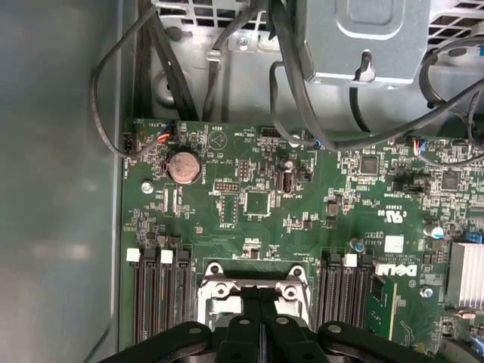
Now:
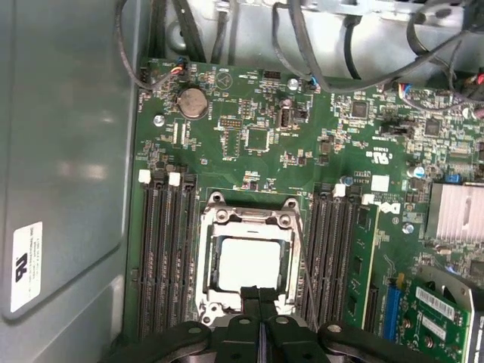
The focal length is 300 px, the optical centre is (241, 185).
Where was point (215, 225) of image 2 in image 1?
[213, 301]
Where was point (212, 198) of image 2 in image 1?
[210, 269]
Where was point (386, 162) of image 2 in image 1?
[400, 220]
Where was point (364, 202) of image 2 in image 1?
[378, 272]
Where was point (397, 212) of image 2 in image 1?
[413, 274]
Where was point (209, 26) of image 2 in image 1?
[200, 76]
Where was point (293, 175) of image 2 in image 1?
[298, 240]
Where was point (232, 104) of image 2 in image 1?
[228, 166]
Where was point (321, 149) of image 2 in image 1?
[328, 210]
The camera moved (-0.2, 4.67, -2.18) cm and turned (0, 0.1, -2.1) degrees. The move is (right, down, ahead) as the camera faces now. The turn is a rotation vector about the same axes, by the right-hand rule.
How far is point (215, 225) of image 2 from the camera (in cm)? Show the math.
Match in image 1: (213, 301)
Lens distortion: small
Without the rotation = (213, 301) rotated by (0, -0.1, 2.1) degrees = (208, 300)
Disparity in y = 300 - 225 = 75 px
Pixels from centre = 300 - 185 = 115 px
Depth = (focal length × move down - pixels from centre × move ahead) / disparity = (300 × 4.67 - 115 × (-2.18)) / 75 = (1401 - (-250.7)) / 75 = 1651.7 / 75 = 22.0 cm
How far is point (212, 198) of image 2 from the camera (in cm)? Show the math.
Match in image 1: (210, 269)
Lens distortion: small
Without the rotation = (210, 269) rotated by (0, -0.1, 2.1) degrees = (206, 268)
Disparity in y = 268 - 198 = 70 px
Pixels from centre = 268 - 185 = 83 px
Depth = (focal length × move down - pixels from centre × move ahead) / disparity = (300 × 4.67 - 83 × (-2.18)) / 70 = (1401 - (-180.94)) / 70 = 1581.94 / 70 = 22.6 cm
